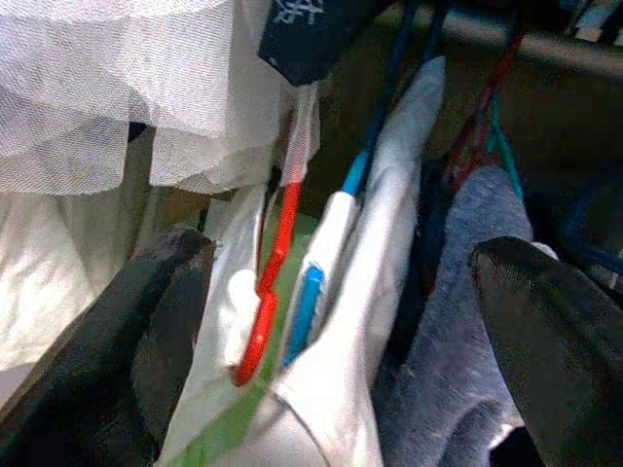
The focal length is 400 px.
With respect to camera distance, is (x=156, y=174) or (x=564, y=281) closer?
(x=564, y=281)

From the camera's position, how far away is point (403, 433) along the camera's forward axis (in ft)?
0.436

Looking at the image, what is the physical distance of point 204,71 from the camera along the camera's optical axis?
0.133 meters

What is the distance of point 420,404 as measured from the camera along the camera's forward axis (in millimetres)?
131

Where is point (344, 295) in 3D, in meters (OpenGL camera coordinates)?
(0.011, -0.022, -0.134)

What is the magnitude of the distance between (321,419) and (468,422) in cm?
5.0

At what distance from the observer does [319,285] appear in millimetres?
144

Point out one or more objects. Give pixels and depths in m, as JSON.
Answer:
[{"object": "white garment", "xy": [365, 322], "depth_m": 0.132}]

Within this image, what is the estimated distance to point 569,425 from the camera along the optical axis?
2.56 inches

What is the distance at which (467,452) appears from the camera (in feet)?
0.423

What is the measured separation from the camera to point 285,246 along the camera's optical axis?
0.511ft

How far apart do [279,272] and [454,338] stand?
0.069 meters

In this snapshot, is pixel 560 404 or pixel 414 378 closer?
pixel 560 404

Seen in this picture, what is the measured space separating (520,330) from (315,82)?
11.9 cm

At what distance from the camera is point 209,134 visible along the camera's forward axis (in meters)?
0.152

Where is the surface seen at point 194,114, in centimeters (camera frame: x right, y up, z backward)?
(-4.2, 4.1, -14.1)

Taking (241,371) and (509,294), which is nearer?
(509,294)

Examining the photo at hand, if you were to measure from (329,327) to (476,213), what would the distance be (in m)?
0.068
